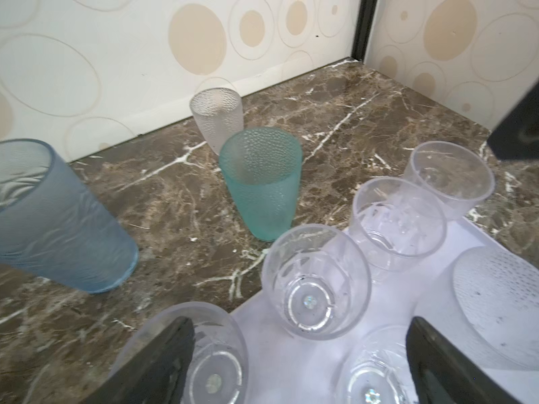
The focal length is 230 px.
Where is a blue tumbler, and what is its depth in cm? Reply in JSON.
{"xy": [49, 232], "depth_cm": 17.3}
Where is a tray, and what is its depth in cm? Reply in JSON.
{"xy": [293, 373], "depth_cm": 21.1}
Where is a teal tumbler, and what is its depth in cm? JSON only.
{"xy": [269, 194], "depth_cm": 20.5}
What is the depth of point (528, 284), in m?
0.17
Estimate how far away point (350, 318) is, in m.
0.16
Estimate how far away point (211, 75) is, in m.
0.47
